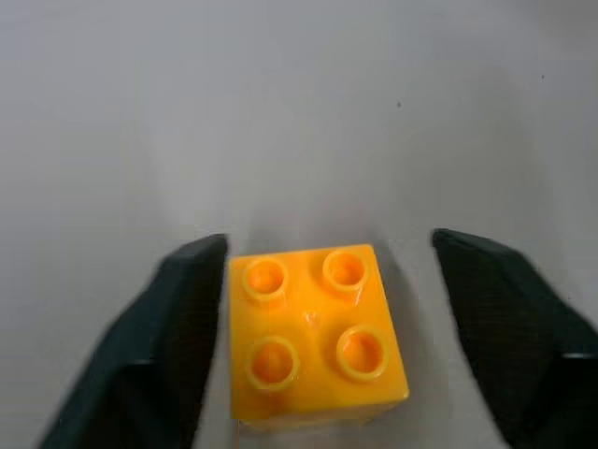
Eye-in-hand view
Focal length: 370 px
Does the photo show a cube? Yes or no? Answer: Yes
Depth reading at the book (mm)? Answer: I can't see the book here.
